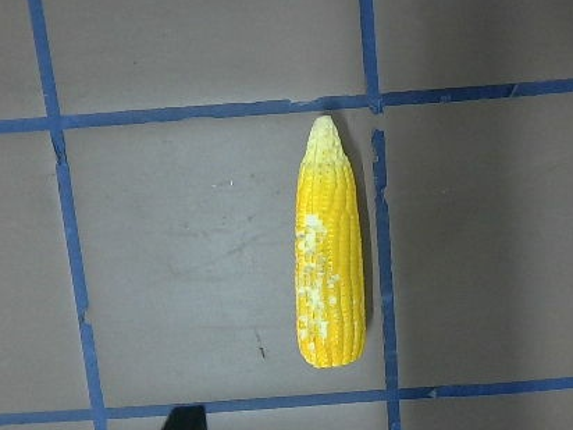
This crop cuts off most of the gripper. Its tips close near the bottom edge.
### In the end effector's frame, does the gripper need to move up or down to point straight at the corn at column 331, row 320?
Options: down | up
down

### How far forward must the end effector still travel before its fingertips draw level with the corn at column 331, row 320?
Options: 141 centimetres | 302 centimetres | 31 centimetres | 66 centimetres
31 centimetres

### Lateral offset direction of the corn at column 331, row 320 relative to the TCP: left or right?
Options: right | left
left

